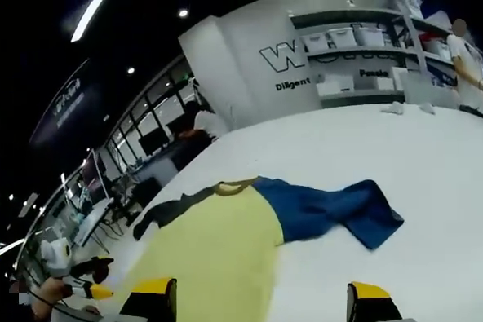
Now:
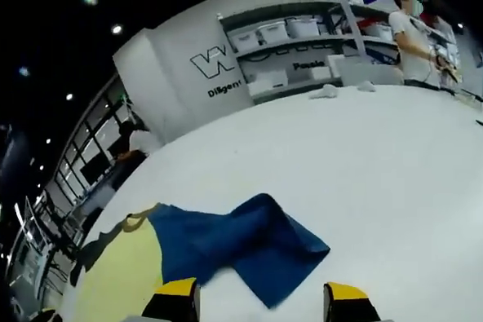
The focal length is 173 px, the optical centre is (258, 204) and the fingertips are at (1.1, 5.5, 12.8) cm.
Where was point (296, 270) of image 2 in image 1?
[382, 233]
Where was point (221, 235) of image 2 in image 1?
[336, 204]
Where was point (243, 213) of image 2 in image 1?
[353, 191]
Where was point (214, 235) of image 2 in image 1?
[330, 203]
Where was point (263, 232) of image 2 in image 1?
[366, 207]
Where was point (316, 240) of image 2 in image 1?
[395, 216]
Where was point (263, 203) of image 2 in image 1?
[369, 186]
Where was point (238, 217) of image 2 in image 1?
[349, 193]
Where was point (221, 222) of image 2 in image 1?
[333, 195]
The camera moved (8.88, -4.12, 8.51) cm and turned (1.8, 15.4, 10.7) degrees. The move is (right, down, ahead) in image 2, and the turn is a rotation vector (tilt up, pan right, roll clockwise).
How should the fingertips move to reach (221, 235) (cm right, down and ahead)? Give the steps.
Same point in image 1: (336, 204)
Lens distortion: too large to triangulate
Depth ~ 16.9 cm
Right of the camera = (x - centre x) * depth / focal length = (221 - 258) * 16.9 / 173 = -3.6 cm
Down from the camera = (y - centre y) * depth / focal length = (235 - 204) * 16.9 / 173 = 3.0 cm
Offset = (right, down, depth) - fingertips = (-3.6, 3.0, 16.9) - (1.1, 5.5, 12.8) = (-4.7, -2.5, 4.1) cm
Would closing now pinch that exact spot? no
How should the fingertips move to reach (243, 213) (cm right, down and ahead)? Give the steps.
Same point in image 1: (353, 191)
Lens distortion: too large to triangulate
Depth ~ 18.2 cm
Right of the camera = (x - centre x) * depth / focal length = (243 - 258) * 18.2 / 173 = -1.6 cm
Down from the camera = (y - centre y) * depth / focal length = (213 - 204) * 18.2 / 173 = 0.9 cm
Offset = (right, down, depth) - fingertips = (-1.6, 0.9, 18.2) - (1.1, 5.5, 12.8) = (-2.7, -4.6, 5.4) cm
Would closing now pinch that exact spot? no
